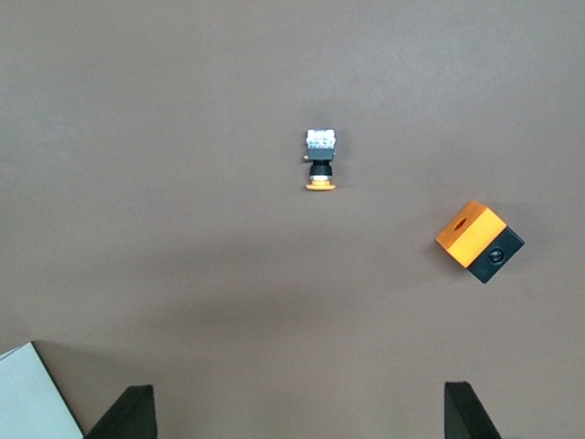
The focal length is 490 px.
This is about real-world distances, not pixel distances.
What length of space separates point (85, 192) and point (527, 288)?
61.2 cm

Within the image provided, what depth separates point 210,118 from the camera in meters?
0.652

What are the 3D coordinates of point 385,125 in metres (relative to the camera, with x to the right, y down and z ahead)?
(0.122, -0.122, 0.630)

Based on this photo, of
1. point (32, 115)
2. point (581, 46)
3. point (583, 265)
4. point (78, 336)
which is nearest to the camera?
point (581, 46)

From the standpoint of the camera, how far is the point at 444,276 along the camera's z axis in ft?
2.149

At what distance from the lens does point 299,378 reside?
69.9cm

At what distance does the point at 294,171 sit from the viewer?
65.2 cm

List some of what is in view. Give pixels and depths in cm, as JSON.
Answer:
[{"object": "yellow-orange cap", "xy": [321, 186], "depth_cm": 62.6}]

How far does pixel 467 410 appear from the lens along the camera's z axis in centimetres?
12.7

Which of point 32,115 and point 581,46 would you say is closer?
point 581,46

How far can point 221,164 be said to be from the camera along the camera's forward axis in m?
0.660

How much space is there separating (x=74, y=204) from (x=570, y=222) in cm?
66.7

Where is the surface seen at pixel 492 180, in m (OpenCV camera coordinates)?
(0.264, -0.052, 0.628)

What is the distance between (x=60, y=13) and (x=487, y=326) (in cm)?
70.1

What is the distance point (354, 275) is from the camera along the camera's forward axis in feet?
2.190

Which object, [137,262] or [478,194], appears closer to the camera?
[478,194]

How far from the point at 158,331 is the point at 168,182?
0.690 feet

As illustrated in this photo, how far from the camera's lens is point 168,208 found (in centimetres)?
67.7
